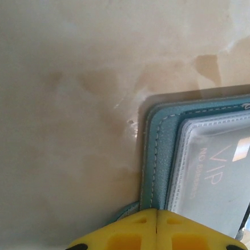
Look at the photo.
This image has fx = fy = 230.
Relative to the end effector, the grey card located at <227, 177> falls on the right.
